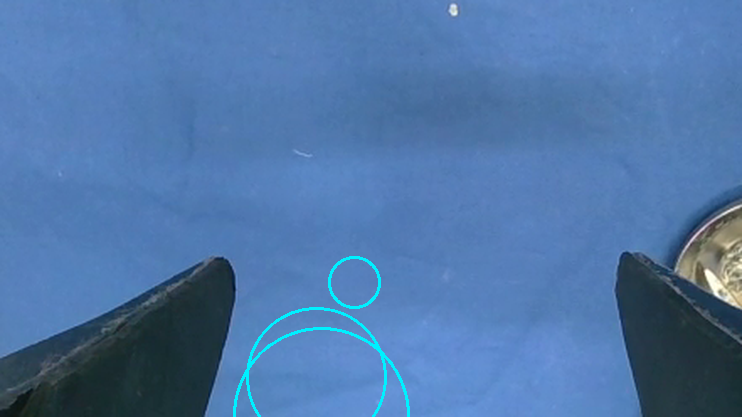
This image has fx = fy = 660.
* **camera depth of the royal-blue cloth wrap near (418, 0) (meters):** 0.218
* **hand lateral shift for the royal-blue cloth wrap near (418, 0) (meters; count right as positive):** -0.006
